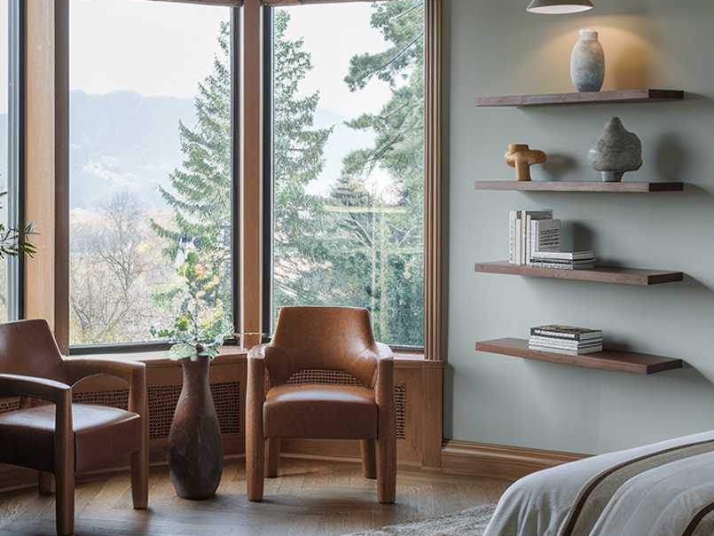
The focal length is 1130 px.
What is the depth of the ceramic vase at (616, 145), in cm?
478.9
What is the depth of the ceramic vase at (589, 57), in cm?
491.0
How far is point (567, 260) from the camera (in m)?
4.95
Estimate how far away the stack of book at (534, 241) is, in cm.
505.9
